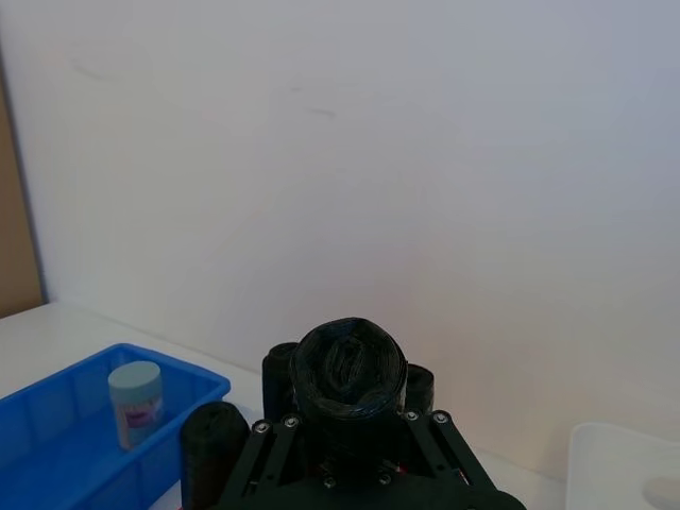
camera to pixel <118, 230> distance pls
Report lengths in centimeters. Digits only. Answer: 64.1
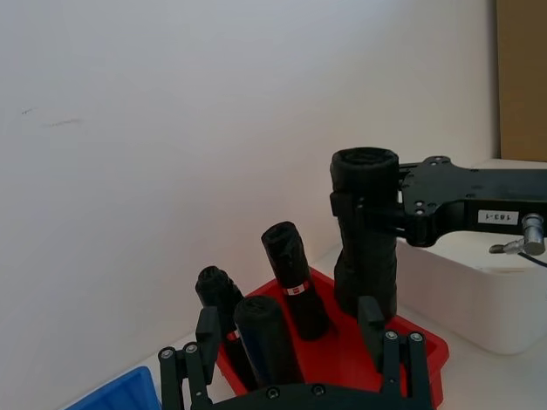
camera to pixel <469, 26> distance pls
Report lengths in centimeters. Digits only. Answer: 72.0
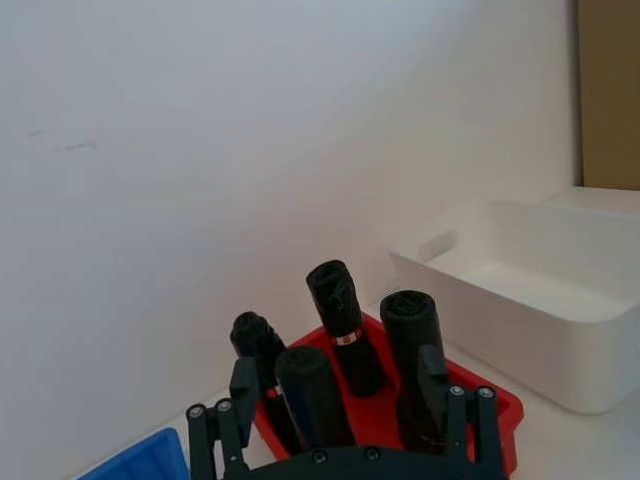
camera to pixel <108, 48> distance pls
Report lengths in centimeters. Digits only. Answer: 40.8
